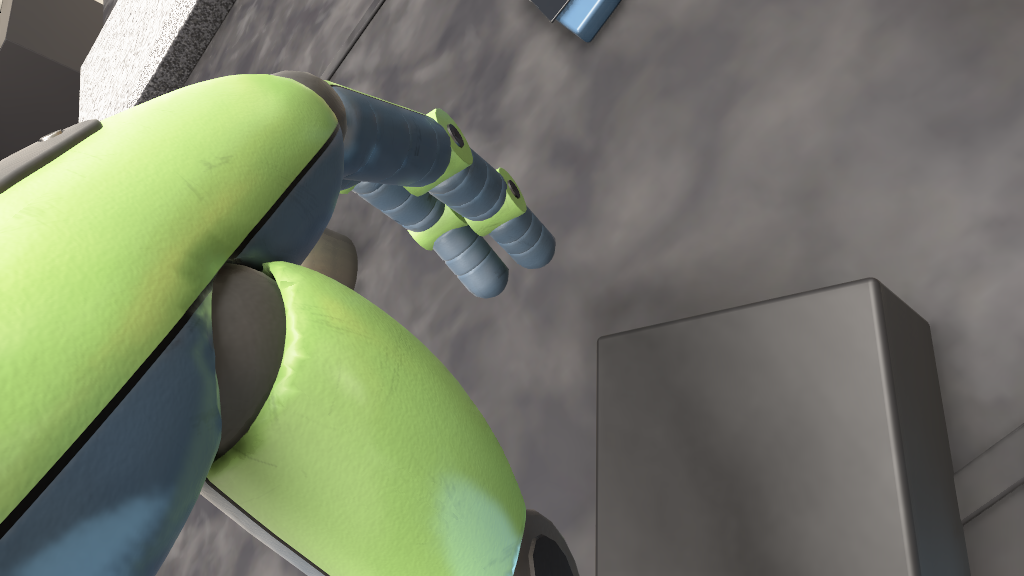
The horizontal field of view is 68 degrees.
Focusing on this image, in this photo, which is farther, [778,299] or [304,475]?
[778,299]

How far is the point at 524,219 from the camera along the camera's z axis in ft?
0.70

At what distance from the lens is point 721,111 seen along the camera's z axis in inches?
10.46

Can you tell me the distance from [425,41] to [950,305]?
0.32 m

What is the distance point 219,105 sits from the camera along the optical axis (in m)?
0.10

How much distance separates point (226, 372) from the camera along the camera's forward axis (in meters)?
0.08

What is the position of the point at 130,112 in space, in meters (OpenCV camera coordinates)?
(-0.048, -0.022, 0.095)

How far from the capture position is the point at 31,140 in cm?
149.5

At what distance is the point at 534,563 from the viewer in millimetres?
104

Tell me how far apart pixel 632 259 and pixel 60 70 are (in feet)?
4.99

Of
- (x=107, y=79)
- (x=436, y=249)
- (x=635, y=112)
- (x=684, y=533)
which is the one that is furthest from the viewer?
(x=107, y=79)

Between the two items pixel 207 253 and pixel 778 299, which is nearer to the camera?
pixel 207 253

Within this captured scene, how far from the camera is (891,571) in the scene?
0.15 m

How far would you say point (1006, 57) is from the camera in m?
0.20

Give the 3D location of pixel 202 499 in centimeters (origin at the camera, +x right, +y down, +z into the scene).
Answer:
(-18.3, 12.5, 44.5)

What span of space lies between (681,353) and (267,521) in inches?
5.42

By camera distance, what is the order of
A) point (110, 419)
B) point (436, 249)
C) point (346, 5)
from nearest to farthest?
1. point (110, 419)
2. point (436, 249)
3. point (346, 5)

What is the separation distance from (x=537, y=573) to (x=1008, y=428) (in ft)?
0.45

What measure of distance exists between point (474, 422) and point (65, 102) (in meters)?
1.67

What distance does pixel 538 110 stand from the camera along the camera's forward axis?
337mm

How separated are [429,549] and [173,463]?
3.4cm

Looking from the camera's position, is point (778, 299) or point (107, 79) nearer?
point (778, 299)

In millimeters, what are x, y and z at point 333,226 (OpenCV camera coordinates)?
(-103, -36, 435)
